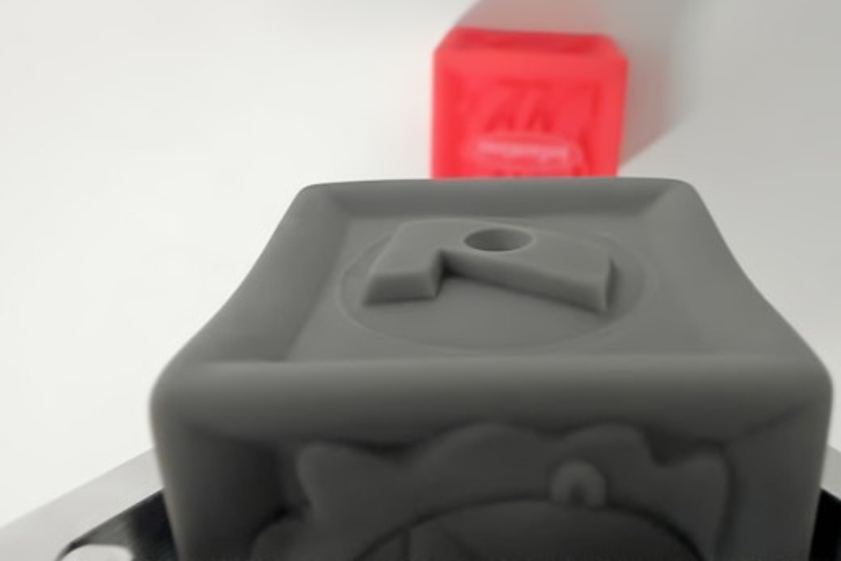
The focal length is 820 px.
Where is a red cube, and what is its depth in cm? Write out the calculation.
Location: (528, 104)
Edge pixels: (433, 102), (623, 106)
Apparent size = √((623 − 433)² + (106 − 102)²) = 190 px
True size ≈ 5.3 cm
Depth = focal length × true size ÷ apparent size = 820 × 5.3 ÷ 190 = 22.9 cm
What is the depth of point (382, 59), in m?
0.277
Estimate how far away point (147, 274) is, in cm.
30.2
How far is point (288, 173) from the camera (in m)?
0.290
